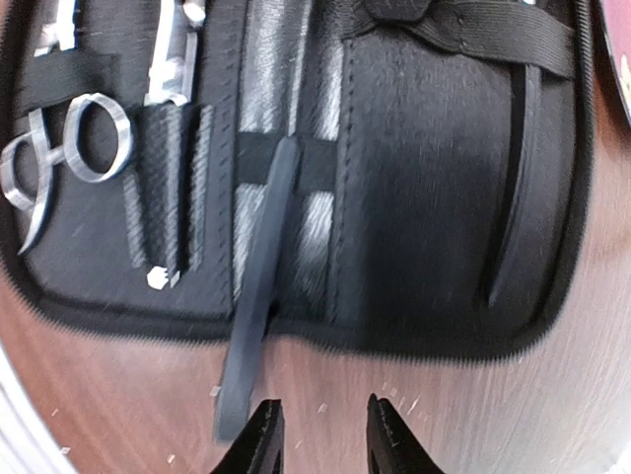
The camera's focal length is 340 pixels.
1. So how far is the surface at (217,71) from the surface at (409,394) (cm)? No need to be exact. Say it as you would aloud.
sixteen centimetres
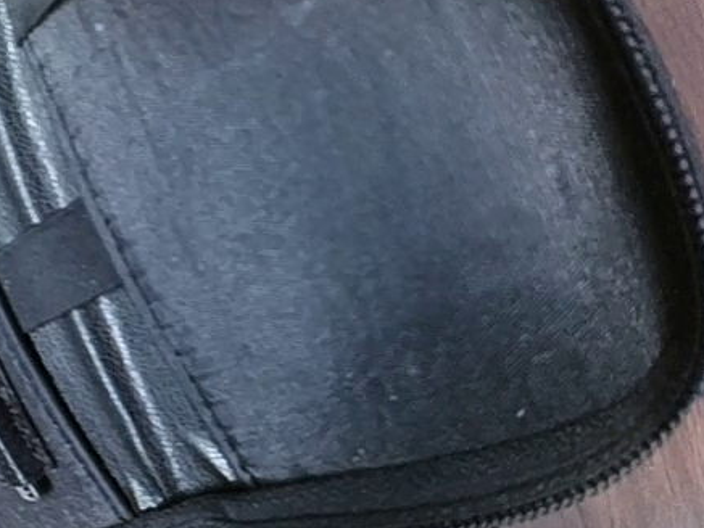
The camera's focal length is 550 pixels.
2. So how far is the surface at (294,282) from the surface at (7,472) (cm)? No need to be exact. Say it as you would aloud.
eight centimetres
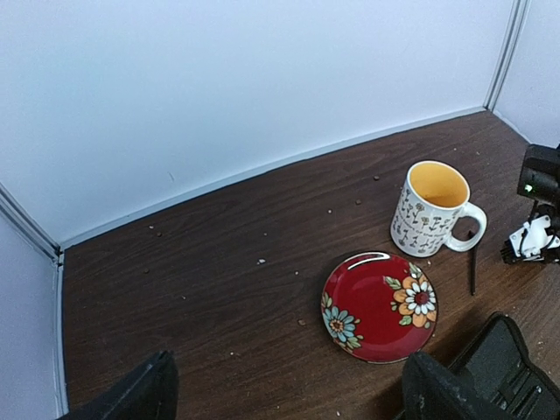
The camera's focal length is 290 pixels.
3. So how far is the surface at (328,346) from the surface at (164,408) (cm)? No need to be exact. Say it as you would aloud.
thirty centimetres
